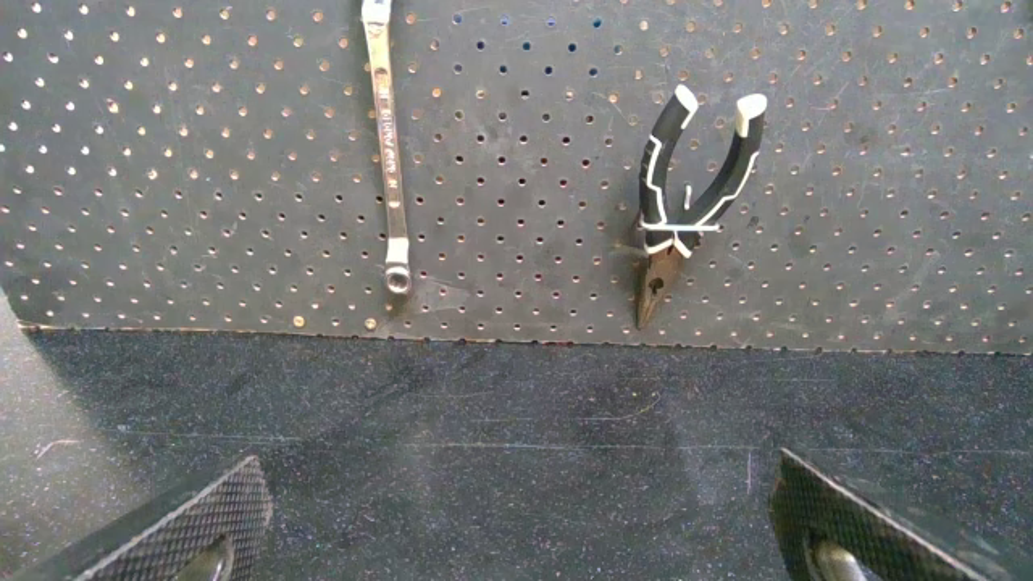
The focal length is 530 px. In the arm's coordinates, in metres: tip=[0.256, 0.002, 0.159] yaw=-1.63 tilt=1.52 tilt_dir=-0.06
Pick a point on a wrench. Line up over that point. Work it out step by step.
Wrench: pixel (384, 154)
Where the gripper would land: below the image
Offset right in the image ≈ -0.086 m
Offset up in the image ≈ 0.235 m
Image right, in the arm's axes = (cos(yaw), sin(yaw)) = (cos(-1.63), sin(-1.63)) = (-0.059, -0.998)
Image up, in the arm's axes = (-sin(yaw), cos(yaw)) = (0.998, -0.059)
Move = offset right · image right + offset up · image up = -0.086 · (-0.059, -0.998) + 0.235 · (0.998, -0.059) = (0.240, 0.072) m
New position = tip + move = (0.256, 0.002) + (0.240, 0.072) = (0.496, 0.074) m
Length of the move = √(0.240² + 0.072²) = 0.251 m
Lined up before moving (within 0.02 m)? 0.251 ≥ 0.02, so no
